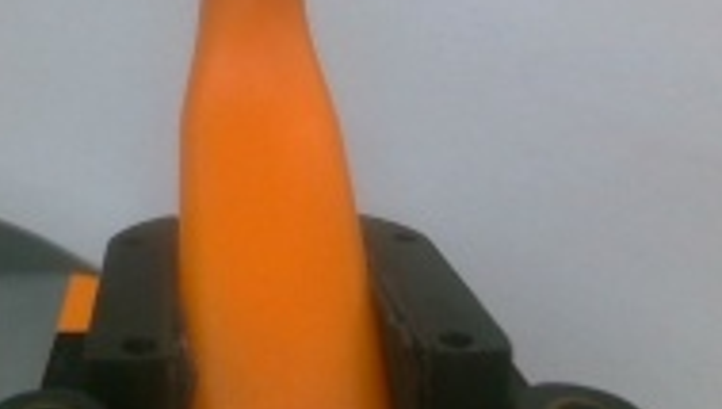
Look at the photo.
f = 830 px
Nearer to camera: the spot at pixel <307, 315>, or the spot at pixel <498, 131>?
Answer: The spot at pixel <307, 315>
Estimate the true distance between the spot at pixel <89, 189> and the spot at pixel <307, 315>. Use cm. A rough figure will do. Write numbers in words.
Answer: Fifteen centimetres
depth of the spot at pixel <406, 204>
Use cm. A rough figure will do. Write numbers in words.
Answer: Twenty-three centimetres
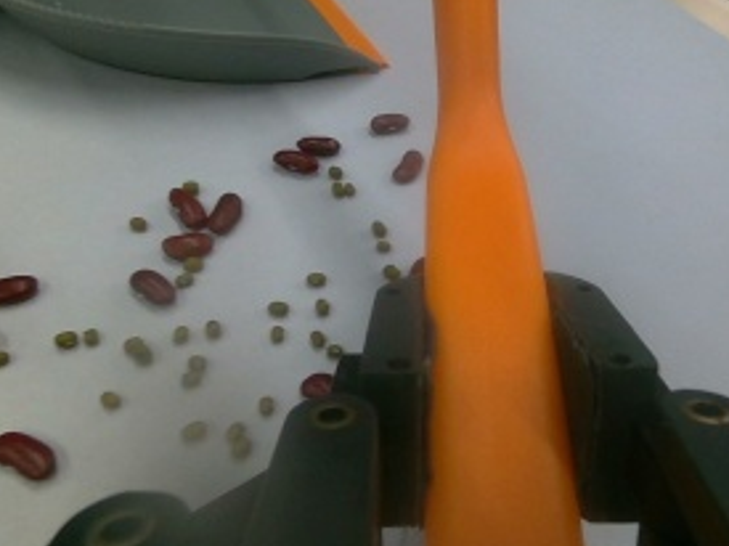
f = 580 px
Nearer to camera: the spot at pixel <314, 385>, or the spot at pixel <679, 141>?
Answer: The spot at pixel <314, 385>
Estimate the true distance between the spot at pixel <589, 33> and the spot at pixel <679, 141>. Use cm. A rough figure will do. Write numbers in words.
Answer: Nine centimetres
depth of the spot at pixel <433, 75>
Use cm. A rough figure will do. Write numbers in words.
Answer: Twenty-six centimetres
